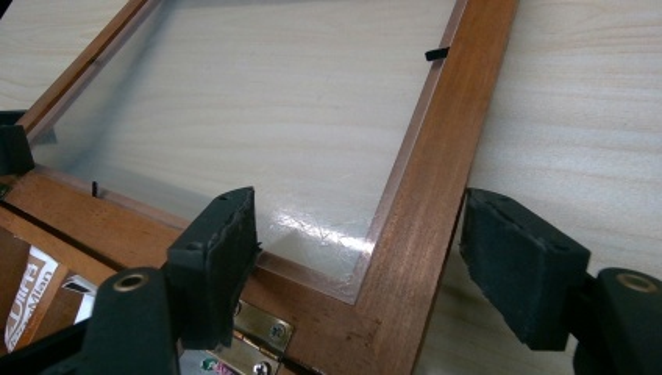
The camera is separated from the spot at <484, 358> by 11 cm.
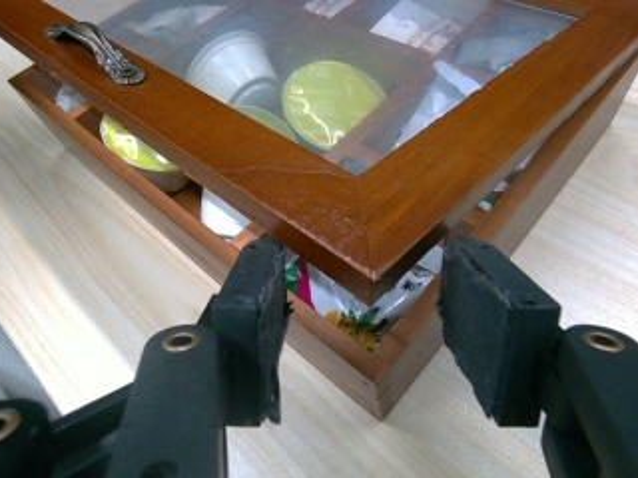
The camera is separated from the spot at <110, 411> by 7 cm.
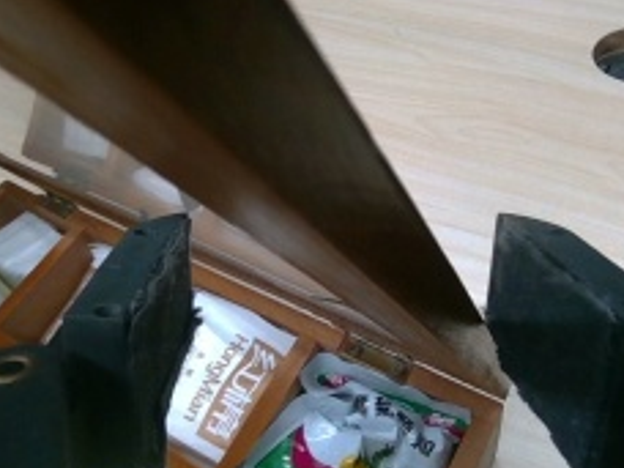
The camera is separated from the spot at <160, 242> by 9 cm.
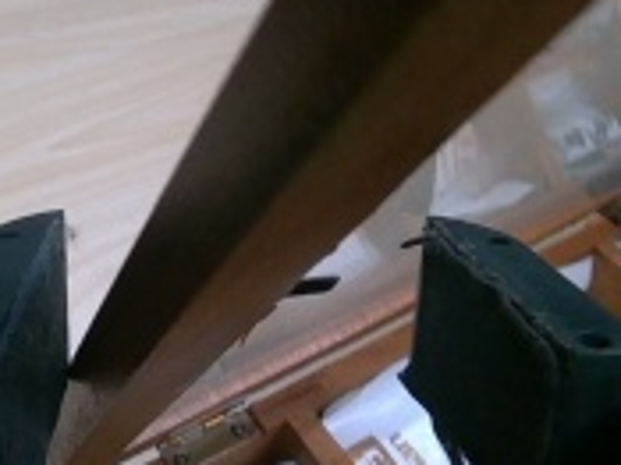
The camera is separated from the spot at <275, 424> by 18 cm.
